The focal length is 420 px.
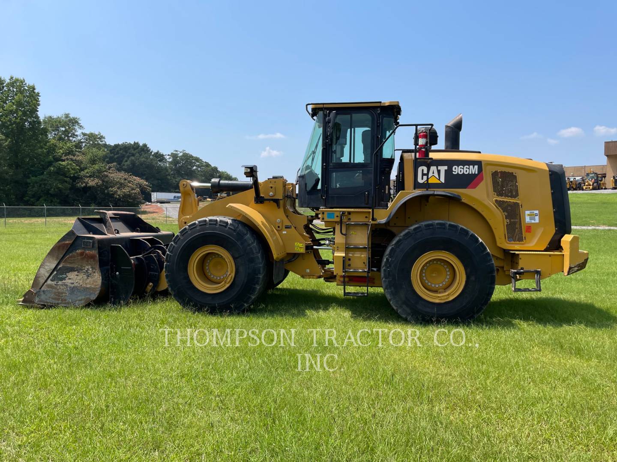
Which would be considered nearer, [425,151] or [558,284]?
[425,151]

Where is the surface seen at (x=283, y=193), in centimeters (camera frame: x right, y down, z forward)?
(-36, -55, 607)

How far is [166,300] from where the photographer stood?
20.2ft

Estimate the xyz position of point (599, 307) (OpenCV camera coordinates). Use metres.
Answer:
(4.24, 1.12, 6.09)

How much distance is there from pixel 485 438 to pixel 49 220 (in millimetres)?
30284

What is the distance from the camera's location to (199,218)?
6285mm

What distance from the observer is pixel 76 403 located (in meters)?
3.01

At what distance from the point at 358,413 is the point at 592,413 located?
1.67m

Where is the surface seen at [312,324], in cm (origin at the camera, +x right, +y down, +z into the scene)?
(5, 113, 504)

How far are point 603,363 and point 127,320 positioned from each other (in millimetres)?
5049

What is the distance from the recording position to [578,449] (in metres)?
2.57

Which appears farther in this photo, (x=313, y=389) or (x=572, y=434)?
(x=313, y=389)

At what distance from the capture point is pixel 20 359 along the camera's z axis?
12.4ft

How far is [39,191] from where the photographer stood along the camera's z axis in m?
42.6

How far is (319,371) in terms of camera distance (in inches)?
143

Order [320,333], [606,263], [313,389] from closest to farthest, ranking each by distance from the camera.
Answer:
[313,389] → [320,333] → [606,263]

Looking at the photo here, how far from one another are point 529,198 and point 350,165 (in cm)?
238

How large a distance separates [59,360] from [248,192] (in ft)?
10.7

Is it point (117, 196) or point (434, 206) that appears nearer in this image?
point (434, 206)

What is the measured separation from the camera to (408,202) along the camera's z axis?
5820 mm

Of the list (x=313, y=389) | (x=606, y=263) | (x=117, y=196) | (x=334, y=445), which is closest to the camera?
(x=334, y=445)

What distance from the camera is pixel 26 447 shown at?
2.53 m

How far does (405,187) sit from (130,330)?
3.82 m
